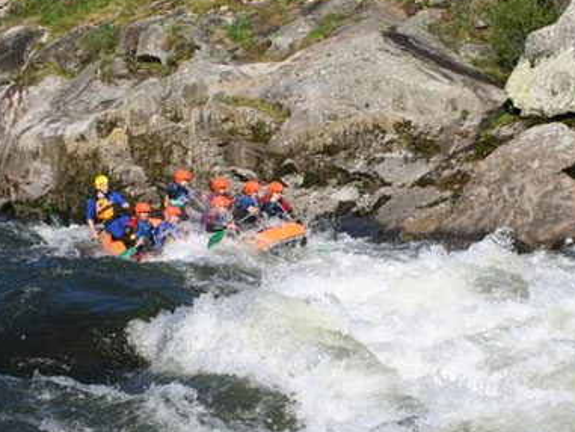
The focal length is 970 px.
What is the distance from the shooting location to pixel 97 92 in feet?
65.8

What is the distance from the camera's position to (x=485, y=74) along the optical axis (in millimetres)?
17522

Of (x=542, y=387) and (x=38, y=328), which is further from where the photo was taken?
(x=38, y=328)

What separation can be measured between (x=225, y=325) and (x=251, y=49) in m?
11.2

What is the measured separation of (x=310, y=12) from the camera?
20.6 metres

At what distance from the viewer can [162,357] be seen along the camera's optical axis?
9.26m

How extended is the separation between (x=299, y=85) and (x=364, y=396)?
400 inches

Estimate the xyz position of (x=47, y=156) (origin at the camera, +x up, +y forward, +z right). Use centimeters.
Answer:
(114, 1878, -458)

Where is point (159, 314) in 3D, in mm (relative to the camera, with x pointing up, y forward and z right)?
(-1038, 10261, -1344)

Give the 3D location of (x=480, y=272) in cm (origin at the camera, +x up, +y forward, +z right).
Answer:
(-64, 1089, 218)

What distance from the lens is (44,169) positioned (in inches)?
739

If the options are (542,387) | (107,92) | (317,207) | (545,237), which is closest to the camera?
(542,387)

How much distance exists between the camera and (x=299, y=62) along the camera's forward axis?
18121 millimetres

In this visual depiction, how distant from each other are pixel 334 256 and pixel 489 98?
543cm

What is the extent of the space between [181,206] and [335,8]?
7.18m

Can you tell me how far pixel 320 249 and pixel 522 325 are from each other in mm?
4782

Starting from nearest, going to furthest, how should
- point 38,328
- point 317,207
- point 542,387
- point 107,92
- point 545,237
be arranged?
point 542,387 → point 38,328 → point 545,237 → point 317,207 → point 107,92

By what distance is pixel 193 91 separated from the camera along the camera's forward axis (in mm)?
18308

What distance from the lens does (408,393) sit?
7819 millimetres

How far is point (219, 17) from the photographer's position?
2152 centimetres

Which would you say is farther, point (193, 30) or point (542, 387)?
point (193, 30)

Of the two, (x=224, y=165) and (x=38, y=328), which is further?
(x=224, y=165)

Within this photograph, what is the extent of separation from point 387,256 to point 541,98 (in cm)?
435
